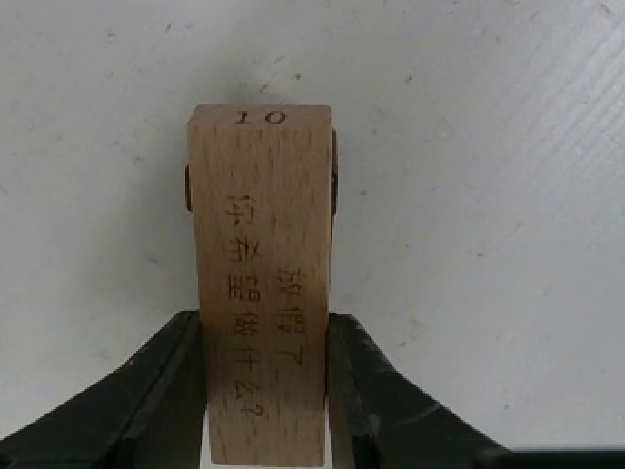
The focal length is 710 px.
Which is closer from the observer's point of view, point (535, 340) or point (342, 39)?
point (342, 39)

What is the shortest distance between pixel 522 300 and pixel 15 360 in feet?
0.446

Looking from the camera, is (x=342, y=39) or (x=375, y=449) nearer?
(x=375, y=449)

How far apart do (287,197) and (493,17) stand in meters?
0.063

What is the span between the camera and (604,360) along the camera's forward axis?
18.9cm

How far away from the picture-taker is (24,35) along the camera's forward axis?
0.153m

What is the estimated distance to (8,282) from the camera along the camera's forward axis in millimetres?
180

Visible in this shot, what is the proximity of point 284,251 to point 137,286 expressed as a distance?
6.5cm

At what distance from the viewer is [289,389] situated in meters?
0.142

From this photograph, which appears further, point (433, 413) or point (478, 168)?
point (478, 168)

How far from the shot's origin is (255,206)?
0.126 m

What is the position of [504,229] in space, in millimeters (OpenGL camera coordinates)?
(46, 1, -172)

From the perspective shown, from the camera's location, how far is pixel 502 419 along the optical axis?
19.8 cm

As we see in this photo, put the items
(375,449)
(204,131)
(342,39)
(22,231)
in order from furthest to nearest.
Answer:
1. (22,231)
2. (342,39)
3. (204,131)
4. (375,449)

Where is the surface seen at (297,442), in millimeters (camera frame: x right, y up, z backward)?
(-3, -43, -147)

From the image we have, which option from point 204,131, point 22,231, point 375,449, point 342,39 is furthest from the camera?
point 22,231

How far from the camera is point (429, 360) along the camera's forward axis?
0.189 m

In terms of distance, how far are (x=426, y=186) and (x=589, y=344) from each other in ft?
0.209

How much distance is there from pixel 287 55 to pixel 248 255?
0.162 ft

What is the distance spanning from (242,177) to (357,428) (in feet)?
0.177

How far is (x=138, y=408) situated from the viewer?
0.092 meters

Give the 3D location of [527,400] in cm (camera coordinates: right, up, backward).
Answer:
(5.9, -4.6, -19.5)

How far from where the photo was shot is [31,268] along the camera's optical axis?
178 millimetres
